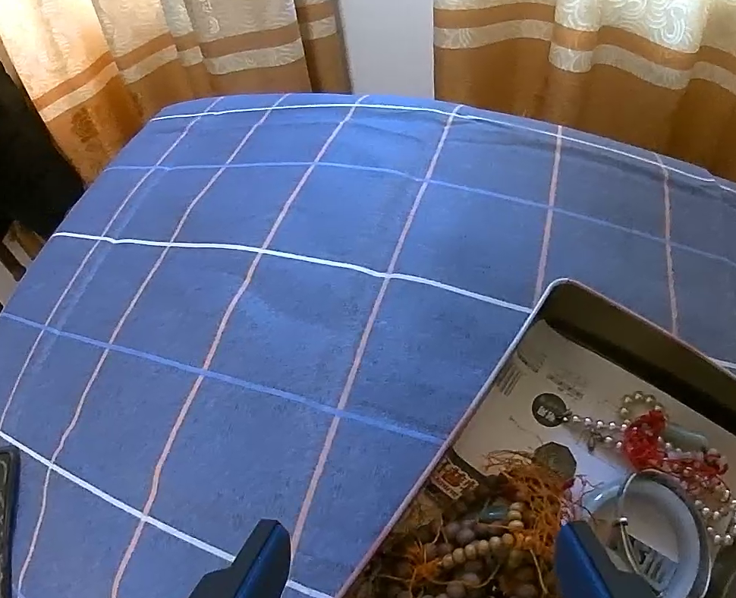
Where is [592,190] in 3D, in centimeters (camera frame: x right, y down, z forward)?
(16.2, -8.9, 31.5)

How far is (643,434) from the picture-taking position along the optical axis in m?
0.192

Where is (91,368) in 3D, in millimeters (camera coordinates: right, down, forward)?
(-192, 37, 281)

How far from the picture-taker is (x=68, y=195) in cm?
91.0

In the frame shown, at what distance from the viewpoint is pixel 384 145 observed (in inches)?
14.40

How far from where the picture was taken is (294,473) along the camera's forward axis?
22.0 centimetres

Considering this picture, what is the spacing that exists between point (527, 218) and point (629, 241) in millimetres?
73

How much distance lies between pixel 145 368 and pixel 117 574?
0.417 ft

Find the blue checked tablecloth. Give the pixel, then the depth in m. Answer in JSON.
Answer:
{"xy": [280, 308], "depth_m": 0.282}

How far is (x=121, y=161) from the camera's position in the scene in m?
0.440

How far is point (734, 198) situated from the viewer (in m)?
0.300

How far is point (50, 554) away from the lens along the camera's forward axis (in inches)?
8.12

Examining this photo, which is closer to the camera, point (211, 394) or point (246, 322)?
point (211, 394)

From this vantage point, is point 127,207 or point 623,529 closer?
point 623,529

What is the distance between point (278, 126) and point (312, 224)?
150 mm

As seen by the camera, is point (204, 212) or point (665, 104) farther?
point (665, 104)

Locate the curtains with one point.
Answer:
(643,27)

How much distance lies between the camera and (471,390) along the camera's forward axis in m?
0.235

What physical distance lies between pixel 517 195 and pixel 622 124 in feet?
1.466
